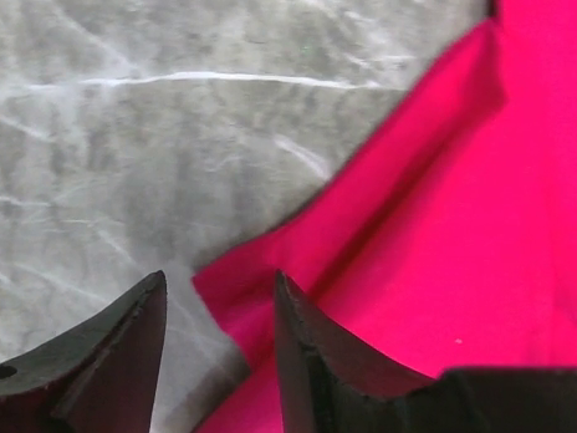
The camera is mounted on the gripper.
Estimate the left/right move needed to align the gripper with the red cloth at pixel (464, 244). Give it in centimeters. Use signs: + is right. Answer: 7.4
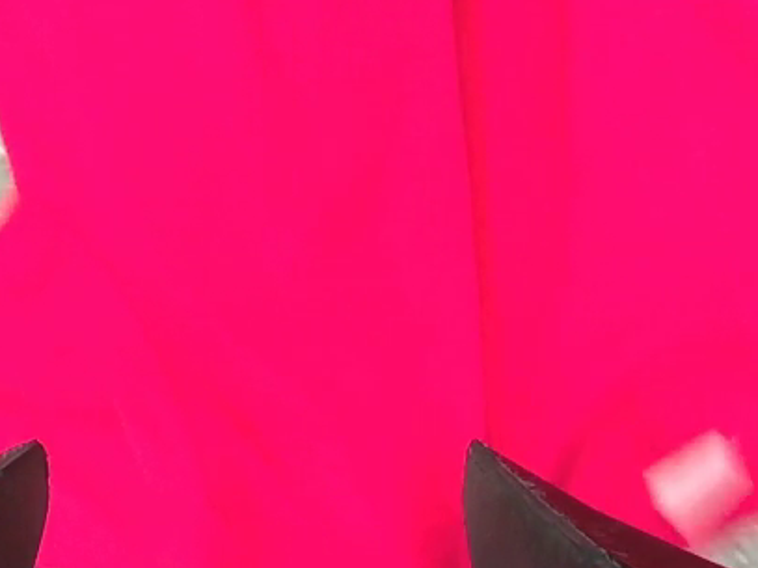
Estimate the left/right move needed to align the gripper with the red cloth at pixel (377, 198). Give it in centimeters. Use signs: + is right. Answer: 3.8
